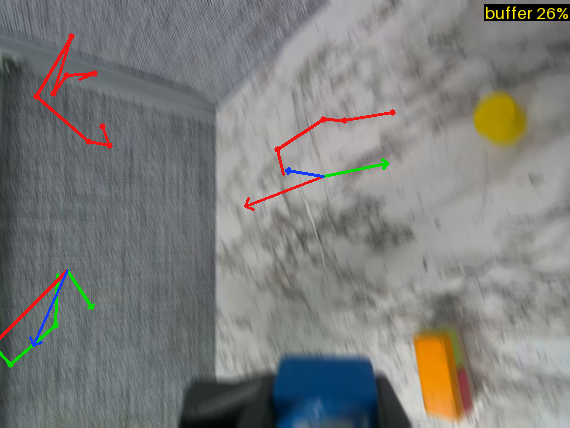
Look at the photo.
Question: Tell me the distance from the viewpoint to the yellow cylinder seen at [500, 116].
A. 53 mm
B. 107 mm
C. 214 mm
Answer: C

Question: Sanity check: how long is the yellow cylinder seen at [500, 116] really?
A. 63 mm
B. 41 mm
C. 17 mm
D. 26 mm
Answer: B

